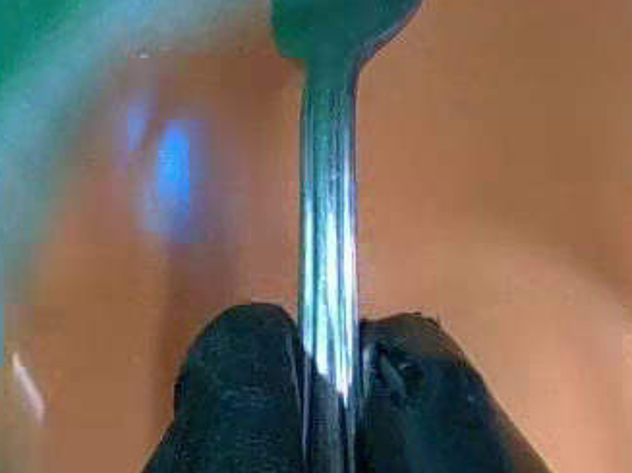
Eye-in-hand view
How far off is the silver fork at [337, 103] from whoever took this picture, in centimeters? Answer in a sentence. From the lens, the silver fork at [337, 103] is about 11.4 cm away.
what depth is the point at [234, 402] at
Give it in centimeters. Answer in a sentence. The point at [234, 402] is at a depth of 7.1 cm.
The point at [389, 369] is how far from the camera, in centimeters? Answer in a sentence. The camera sees the point at [389, 369] at a depth of 7.9 cm.
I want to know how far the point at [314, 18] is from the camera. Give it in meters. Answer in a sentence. The camera is separated from the point at [314, 18] by 0.120 m.
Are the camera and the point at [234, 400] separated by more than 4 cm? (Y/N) Y
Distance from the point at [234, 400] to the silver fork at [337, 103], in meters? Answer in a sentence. distance from the silver fork at [337, 103] to the point at [234, 400] is roughly 0.056 m
